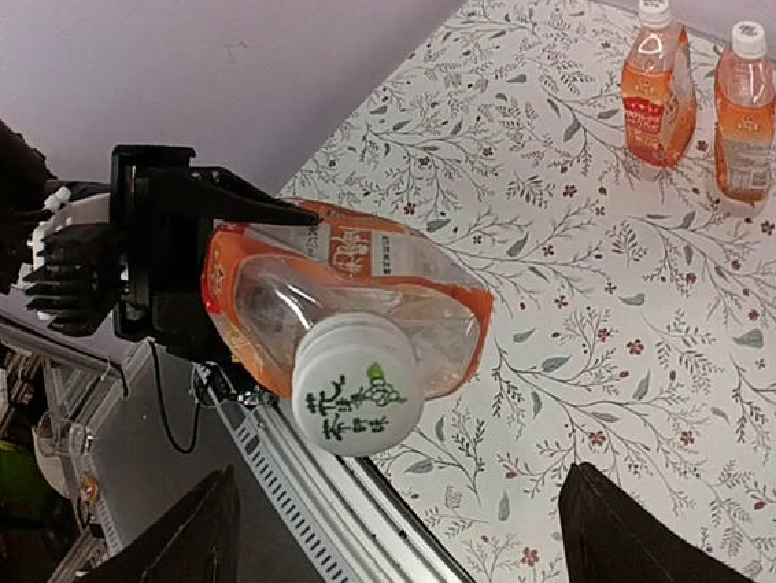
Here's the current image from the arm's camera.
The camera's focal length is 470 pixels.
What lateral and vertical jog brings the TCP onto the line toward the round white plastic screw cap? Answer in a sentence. Go 0.9 centimeters to the left and 2.2 centimeters up.
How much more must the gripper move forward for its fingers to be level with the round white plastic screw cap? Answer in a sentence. It's 1.3 centimeters.
